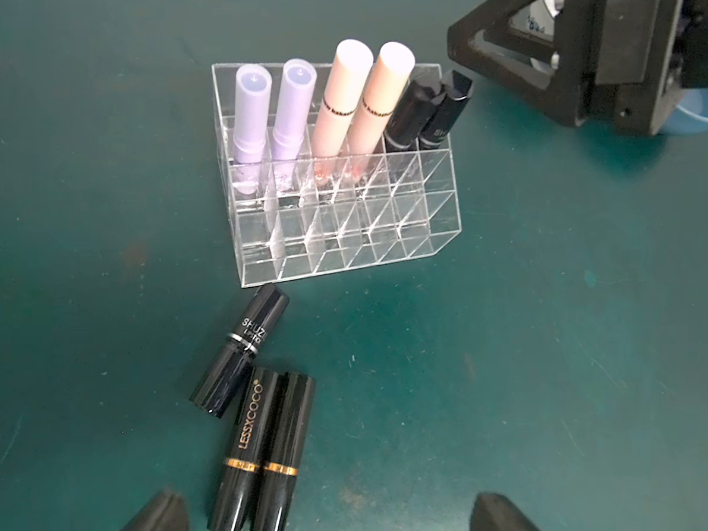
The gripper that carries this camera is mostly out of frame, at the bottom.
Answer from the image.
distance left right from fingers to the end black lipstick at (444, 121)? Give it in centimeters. right by 6.0 cm
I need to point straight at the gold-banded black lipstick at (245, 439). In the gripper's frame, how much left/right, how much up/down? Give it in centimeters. left by 4.4 cm / down by 7.2 cm
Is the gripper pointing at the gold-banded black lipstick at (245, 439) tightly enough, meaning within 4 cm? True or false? false
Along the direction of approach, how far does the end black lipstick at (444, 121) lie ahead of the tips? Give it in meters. 0.161 m
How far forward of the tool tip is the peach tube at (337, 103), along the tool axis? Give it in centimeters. 14.3 cm
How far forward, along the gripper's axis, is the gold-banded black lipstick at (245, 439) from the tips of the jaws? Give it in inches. 3.6 in
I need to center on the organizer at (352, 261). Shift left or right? right
